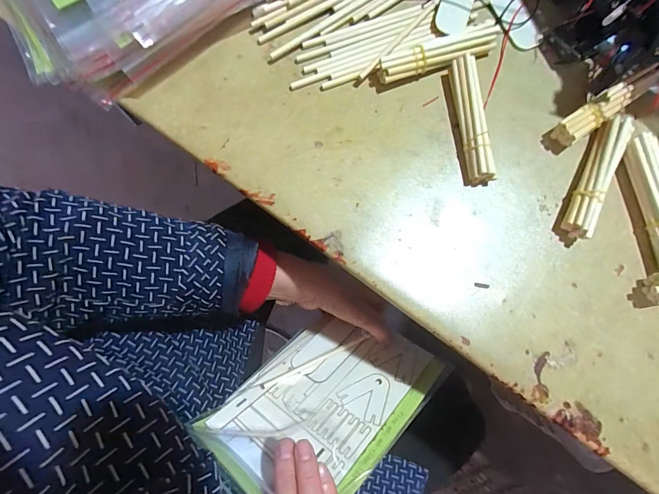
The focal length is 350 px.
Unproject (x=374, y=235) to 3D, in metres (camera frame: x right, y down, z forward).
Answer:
(0.034, -0.009, 0.272)

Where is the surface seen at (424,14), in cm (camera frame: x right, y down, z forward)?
(8.2, -20.0, 30.4)

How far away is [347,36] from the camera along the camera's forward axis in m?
0.304

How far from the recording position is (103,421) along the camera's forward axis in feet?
0.559

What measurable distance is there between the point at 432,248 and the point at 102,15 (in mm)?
283

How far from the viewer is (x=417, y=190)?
27.8cm

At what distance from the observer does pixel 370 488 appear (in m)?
0.400

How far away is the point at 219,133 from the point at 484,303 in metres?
0.245

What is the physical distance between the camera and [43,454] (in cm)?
14.4

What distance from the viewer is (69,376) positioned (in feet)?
0.545

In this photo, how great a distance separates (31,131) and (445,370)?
1.343m

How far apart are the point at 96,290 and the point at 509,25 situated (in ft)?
1.334

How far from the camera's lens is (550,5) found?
1.017 feet

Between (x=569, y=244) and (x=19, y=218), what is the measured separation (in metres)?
0.405

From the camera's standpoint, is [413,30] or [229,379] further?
[229,379]

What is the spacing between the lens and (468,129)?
0.275 m

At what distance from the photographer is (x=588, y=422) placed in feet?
0.808

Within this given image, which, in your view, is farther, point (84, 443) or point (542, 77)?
point (542, 77)

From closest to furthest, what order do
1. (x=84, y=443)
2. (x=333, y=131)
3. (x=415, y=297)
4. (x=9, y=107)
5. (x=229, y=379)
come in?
1. (x=84, y=443)
2. (x=415, y=297)
3. (x=333, y=131)
4. (x=229, y=379)
5. (x=9, y=107)

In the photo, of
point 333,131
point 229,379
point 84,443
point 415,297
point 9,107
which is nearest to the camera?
point 84,443

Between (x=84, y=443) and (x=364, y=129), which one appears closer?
(x=84, y=443)

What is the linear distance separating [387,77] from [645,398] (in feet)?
0.992

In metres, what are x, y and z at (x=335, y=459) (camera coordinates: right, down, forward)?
(0.005, 0.175, 0.290)
